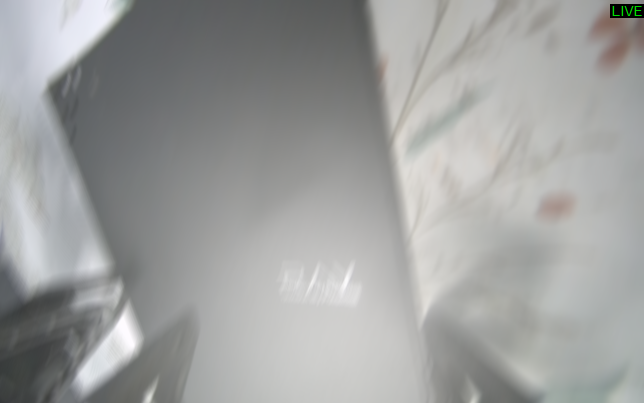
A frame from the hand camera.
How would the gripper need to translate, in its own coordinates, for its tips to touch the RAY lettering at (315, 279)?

right: 0.4 centimetres, then up: 0.3 centimetres, then forward: 2.1 centimetres

